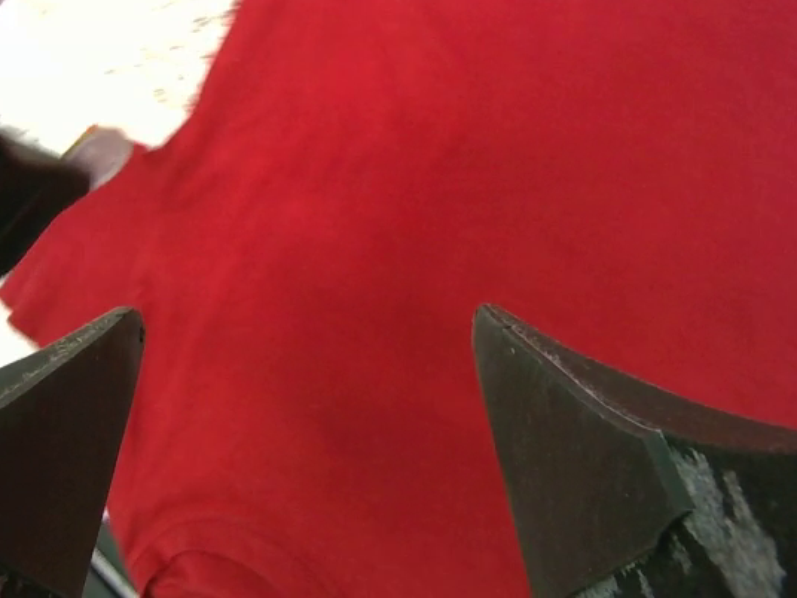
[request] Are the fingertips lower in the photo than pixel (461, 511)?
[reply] No.
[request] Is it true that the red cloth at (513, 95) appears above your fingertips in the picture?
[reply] Yes.
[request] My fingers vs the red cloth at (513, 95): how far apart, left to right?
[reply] Right 0.113 metres.
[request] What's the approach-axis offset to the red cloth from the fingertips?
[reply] 0.195 metres.
